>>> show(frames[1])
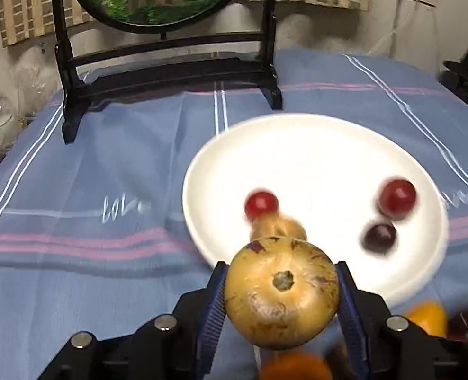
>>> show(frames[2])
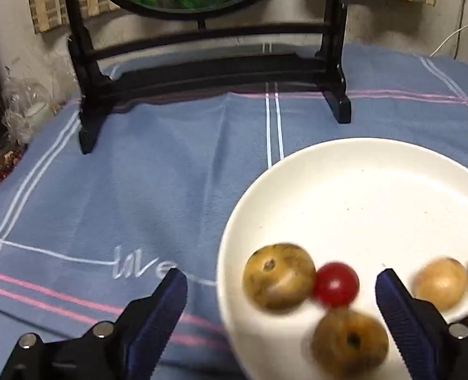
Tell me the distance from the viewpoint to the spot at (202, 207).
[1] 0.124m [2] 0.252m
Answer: 2
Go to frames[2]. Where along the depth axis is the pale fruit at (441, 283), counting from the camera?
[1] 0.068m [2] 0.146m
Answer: 2
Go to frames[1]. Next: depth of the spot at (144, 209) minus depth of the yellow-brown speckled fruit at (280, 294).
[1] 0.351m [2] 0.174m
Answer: 2
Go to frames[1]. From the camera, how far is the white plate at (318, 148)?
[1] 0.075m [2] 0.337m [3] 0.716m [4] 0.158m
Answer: 2
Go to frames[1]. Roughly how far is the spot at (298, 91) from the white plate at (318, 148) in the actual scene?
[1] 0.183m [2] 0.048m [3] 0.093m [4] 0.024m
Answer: 1
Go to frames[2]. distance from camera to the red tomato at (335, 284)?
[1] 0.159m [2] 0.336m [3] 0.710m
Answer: 1
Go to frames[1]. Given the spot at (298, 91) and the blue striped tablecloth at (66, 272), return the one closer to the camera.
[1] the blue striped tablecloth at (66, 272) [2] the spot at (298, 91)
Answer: 1
